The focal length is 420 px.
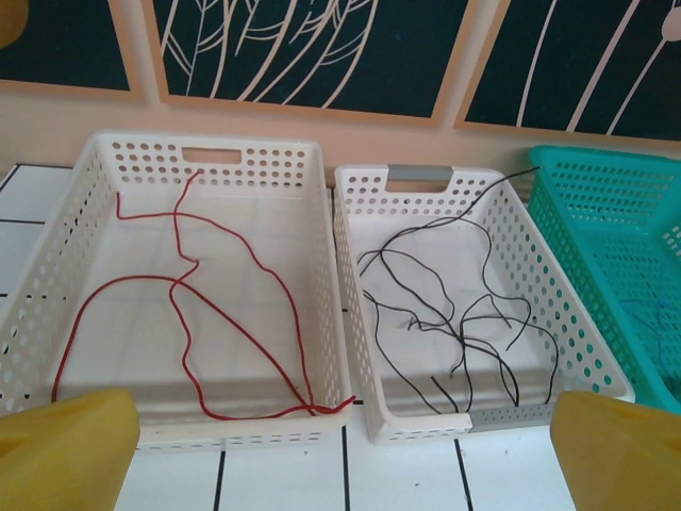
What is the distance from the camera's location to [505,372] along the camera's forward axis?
41.8 cm

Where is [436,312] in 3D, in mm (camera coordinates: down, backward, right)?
(59, -454, 106)

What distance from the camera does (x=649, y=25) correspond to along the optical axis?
1.457 ft

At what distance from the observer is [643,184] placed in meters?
0.548

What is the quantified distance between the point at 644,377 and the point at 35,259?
1.612 ft

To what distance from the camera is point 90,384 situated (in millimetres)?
357

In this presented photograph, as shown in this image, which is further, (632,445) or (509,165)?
(509,165)

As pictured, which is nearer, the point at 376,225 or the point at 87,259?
the point at 87,259

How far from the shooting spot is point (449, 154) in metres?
0.554

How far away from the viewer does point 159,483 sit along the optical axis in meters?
0.317

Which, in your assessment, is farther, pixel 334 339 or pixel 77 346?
pixel 77 346

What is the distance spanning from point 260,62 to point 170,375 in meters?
0.331

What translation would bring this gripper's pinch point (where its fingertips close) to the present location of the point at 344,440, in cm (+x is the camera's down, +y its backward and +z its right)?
(12.1, -26.3, 0.3)

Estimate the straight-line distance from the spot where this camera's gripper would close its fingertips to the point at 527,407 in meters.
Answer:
0.274

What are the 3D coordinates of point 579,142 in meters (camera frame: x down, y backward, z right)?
(-0.153, -0.551, 0.318)

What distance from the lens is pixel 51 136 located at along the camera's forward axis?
19.72 inches

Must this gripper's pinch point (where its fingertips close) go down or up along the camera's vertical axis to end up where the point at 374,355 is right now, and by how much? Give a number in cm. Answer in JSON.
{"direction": "down", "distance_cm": 4.0}

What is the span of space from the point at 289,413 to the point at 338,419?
89mm

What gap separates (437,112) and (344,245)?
208 millimetres

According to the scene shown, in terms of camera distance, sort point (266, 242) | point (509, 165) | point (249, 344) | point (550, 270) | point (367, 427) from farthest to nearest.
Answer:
point (509, 165) > point (266, 242) > point (550, 270) > point (249, 344) > point (367, 427)

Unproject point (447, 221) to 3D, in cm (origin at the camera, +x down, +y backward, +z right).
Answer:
(-4.6, -54.0, 14.0)

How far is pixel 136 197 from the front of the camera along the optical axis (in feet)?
1.667

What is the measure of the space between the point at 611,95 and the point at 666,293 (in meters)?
0.254

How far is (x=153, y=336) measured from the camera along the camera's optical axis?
0.394m

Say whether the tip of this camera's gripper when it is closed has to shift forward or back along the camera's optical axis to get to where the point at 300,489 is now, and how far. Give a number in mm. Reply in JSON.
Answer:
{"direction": "forward", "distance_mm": 234}

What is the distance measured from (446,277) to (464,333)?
2.95 inches

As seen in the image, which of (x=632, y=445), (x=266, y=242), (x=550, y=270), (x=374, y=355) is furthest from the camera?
(x=266, y=242)
